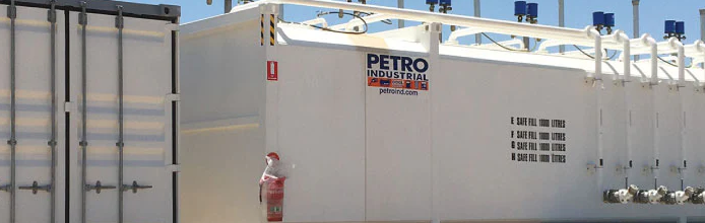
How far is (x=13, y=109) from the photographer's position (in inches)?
438

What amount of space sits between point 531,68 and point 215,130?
4232 mm

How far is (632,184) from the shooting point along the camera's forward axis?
1667 cm

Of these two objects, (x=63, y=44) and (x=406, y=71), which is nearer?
(x=63, y=44)

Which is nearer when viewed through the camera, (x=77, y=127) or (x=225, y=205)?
(x=77, y=127)

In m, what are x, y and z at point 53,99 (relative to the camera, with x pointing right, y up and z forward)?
(-2.75, 0.11, 11.36)

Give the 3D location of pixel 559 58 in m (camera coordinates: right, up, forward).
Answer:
(2.78, 0.72, 16.44)

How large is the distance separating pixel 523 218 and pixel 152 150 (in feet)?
17.8

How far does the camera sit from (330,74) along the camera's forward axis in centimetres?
1364

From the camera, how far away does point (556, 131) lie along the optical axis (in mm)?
15817

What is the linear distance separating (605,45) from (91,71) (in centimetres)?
791

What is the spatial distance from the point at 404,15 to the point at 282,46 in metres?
2.00

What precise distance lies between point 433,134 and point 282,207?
232 centimetres

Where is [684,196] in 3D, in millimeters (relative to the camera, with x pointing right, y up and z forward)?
(4600, -1176, 16902)

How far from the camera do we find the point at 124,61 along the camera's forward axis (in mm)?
11850

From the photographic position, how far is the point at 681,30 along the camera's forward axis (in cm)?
2080

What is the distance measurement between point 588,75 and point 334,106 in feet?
13.8

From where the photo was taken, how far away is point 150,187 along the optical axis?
1189 cm

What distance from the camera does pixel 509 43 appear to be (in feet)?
55.4

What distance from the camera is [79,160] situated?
11.5 metres
